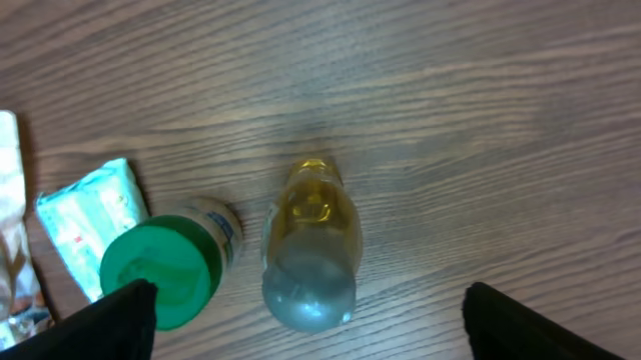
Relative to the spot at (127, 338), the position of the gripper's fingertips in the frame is higher.
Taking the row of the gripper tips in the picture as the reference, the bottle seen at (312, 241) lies above it.
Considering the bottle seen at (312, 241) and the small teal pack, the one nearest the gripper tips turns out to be the bottle.
